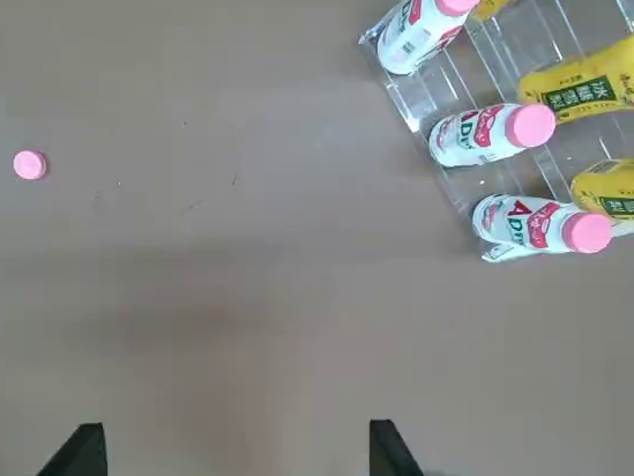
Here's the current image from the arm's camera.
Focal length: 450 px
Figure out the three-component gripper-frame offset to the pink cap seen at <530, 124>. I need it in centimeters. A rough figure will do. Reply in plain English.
25 cm right, 16 cm up and 28 cm forward in the hand's frame.
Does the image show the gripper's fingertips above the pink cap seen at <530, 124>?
No.
